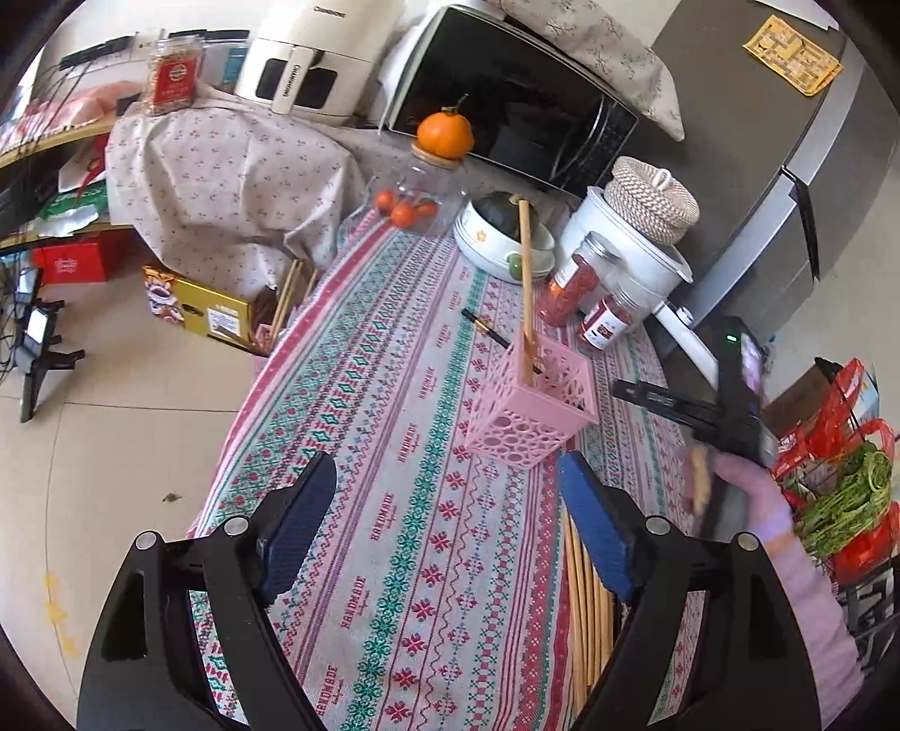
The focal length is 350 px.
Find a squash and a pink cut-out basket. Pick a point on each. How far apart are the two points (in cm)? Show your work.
Squash: pixel (445, 132), depth ≈ 39.2 cm
Pink cut-out basket: pixel (520, 422), depth ≈ 26.6 cm
Offset in the image plane ≈ 36.5 cm
Depth offset = 39.2 − 26.6 = 12.6 cm
Distance = √(offset in the image plane² + depth offset²) = √(36.5² + 12.6²) = 38.6 cm
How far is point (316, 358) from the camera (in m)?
0.302
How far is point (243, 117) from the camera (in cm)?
37.4
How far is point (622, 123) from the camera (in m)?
0.503
